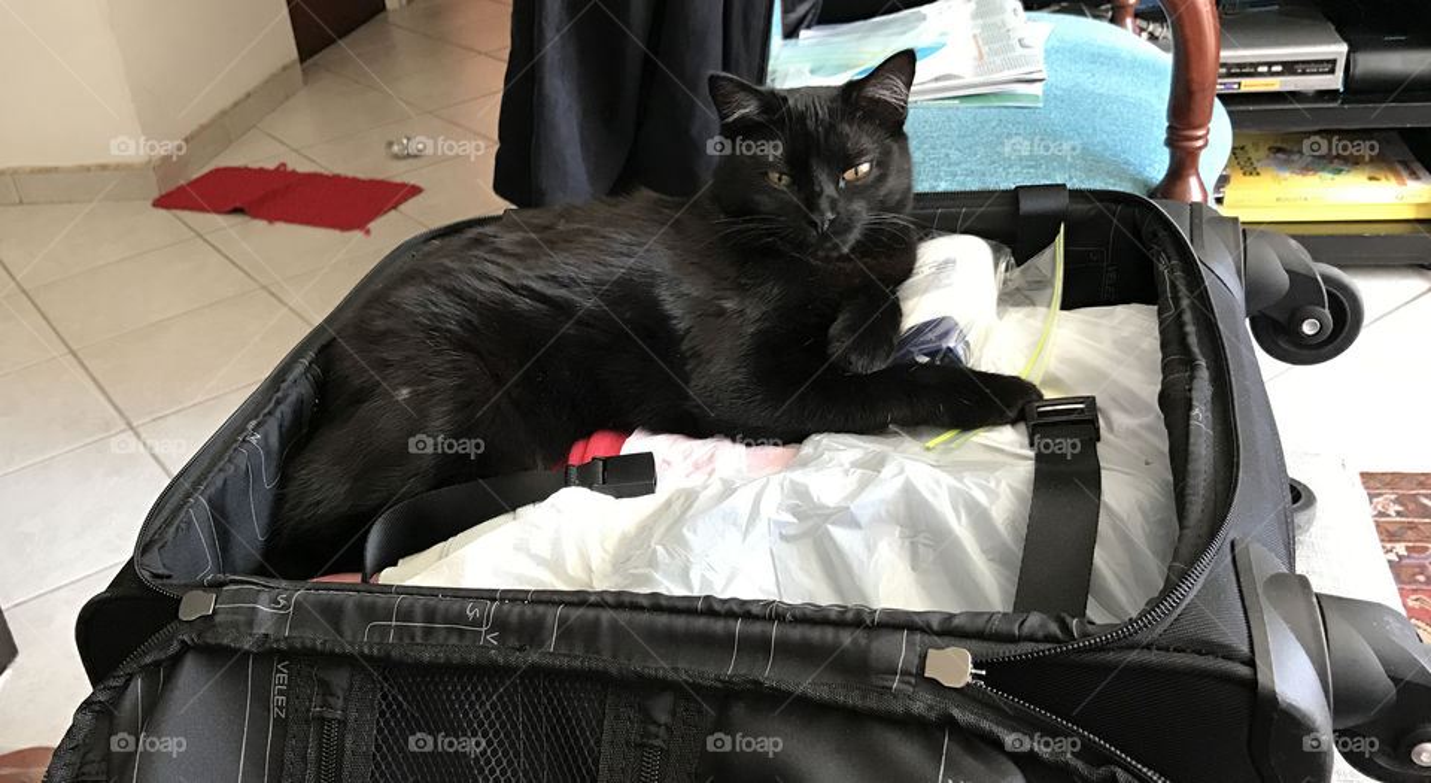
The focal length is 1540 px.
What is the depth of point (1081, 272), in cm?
95.4
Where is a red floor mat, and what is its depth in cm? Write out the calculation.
Pixel: (291, 197)
Opposite edges: (154, 200), (416, 194)
Size in pixels = √((416 − 154)² + (200 − 194)²) = 262 px
Actual size ≈ 30.1 cm
Depth = focal length × actual size / size in pixels = 1540 × 30.1 / 262 = 176.9 cm
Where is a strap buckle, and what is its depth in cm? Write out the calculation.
Pixel: (616, 475)
Opposite edges: (567, 476), (655, 473)
Size in pixels = √((655 − 567)² + (476 − 473)²) = 88 px
Actual size ≈ 4.9 cm
Depth = focal length × actual size / size in pixels = 1540 × 4.9 / 88 = 85.8 cm
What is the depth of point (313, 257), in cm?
161.4
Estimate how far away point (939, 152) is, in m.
1.071
